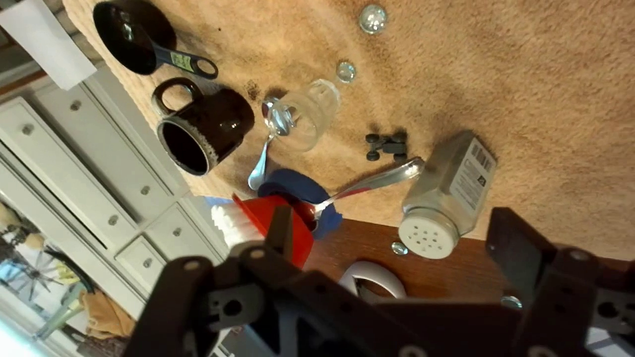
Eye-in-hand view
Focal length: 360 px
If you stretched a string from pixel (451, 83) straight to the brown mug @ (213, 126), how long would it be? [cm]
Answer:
Around 23.9 cm.
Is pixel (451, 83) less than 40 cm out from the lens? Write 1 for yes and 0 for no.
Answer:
1
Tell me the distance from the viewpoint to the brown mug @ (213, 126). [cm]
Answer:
Around 38.7 cm.
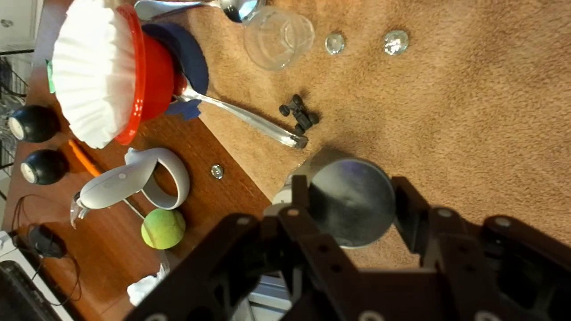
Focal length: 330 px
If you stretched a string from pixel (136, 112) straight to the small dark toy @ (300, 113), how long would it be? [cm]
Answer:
Around 16.7 cm.
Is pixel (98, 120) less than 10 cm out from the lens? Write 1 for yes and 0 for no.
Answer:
0
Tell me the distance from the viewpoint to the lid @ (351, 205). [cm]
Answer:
Around 15.7 cm.
